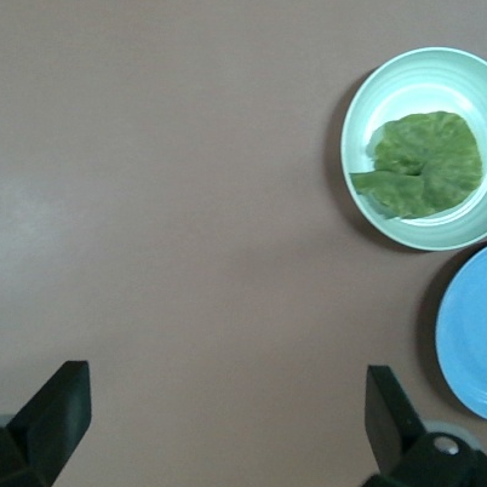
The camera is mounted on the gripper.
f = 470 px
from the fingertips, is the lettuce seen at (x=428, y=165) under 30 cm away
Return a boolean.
False
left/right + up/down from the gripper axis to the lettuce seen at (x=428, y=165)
18.1 cm to the right, 8.0 cm up
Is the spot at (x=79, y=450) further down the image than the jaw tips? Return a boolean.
True
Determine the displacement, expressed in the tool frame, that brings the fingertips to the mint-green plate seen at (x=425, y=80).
18.0 cm to the right, 16.6 cm up, 32.7 cm forward
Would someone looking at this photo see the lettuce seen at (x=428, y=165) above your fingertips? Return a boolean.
True
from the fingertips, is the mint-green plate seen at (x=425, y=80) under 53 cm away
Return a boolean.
True
